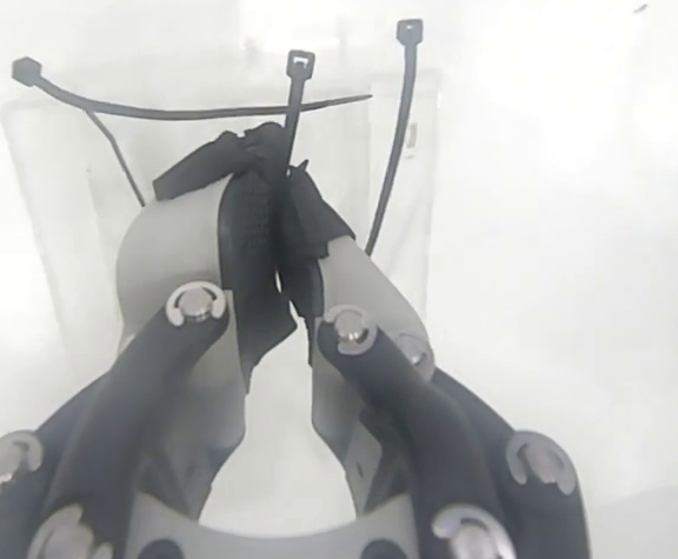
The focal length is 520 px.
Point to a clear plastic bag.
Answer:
(74, 211)

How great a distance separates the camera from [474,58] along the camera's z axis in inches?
6.19

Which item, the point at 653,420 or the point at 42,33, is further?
the point at 653,420

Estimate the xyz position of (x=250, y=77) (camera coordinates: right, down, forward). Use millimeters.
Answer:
(-27, -60, 143)

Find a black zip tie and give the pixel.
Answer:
(297, 94)

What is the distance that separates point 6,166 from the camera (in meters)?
0.14

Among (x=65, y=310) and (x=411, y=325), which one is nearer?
(x=411, y=325)

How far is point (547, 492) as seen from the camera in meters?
0.08

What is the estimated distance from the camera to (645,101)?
180 mm

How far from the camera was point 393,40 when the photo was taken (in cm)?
14.8

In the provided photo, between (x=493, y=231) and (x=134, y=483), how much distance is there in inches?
5.94

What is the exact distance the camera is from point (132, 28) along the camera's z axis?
12.9cm

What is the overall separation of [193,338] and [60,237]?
9.2cm

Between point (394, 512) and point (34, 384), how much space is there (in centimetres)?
15.7

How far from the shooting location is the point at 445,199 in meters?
0.18

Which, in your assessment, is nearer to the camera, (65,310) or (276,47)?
(276,47)

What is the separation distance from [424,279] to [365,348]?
0.351 ft

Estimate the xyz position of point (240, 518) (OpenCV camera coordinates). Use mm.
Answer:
(-44, 97, 237)

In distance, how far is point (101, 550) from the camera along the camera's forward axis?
0.209 ft
